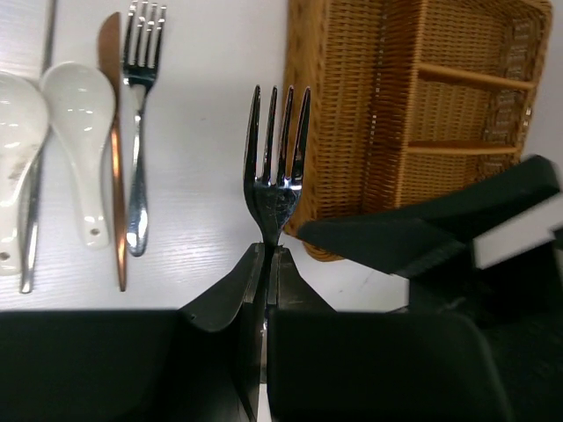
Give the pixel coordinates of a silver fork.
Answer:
(279, 168)

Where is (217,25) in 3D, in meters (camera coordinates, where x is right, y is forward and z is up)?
(-0.052, 0.278, 0.153)

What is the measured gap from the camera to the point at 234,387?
0.067 meters

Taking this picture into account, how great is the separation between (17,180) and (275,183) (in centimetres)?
19.9

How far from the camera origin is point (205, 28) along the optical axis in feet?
0.896

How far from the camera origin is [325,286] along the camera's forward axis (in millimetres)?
428

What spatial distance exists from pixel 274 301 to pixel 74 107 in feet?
0.709

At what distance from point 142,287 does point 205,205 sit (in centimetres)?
9.0

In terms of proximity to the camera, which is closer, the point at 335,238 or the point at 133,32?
the point at 335,238

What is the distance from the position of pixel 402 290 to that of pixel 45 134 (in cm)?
48.4

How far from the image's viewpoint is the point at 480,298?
0.532 feet

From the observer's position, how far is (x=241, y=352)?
7.7cm

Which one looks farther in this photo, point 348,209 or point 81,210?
point 348,209

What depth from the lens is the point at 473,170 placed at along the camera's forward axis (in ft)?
1.747

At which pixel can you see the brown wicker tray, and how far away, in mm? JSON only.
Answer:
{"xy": [351, 132], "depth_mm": 377}

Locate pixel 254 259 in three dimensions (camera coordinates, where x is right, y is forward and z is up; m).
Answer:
(-0.010, 0.123, -0.016)

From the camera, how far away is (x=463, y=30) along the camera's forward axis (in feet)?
1.425

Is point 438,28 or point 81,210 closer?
point 81,210

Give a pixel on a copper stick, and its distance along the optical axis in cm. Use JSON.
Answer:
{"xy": [116, 157], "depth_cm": 26.0}

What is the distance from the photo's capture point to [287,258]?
0.410ft
